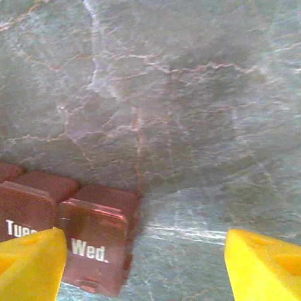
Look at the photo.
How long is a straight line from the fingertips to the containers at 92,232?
roughly 20 mm
